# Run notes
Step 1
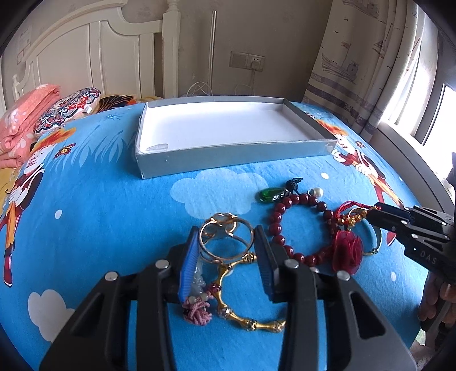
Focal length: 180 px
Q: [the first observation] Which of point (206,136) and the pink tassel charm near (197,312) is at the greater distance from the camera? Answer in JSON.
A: {"value": "point (206,136)"}
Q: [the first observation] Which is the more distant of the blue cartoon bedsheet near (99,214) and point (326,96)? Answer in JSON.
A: {"value": "point (326,96)"}
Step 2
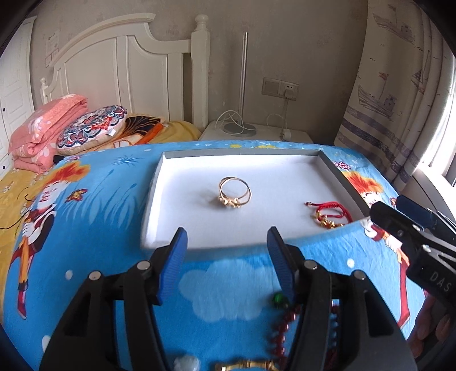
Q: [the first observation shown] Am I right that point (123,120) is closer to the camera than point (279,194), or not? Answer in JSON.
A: {"value": false}
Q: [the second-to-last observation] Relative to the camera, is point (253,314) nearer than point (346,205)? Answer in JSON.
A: {"value": true}
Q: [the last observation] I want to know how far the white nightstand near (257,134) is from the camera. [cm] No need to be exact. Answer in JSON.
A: {"value_cm": 74}
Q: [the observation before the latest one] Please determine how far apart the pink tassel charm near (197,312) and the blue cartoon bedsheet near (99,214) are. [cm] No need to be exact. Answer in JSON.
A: {"value_cm": 13}
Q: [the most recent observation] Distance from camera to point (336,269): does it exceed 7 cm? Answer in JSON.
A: {"value": true}
